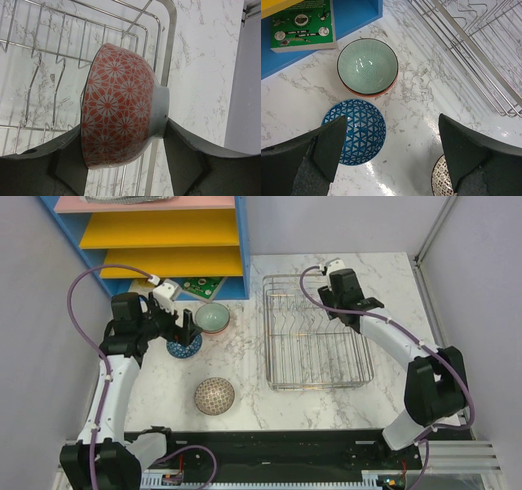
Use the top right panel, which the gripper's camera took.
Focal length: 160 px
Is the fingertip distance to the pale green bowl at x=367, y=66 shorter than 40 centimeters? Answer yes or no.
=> Yes
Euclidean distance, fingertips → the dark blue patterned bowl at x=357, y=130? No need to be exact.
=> 21 centimeters
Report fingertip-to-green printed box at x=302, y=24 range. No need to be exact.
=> 33 centimeters
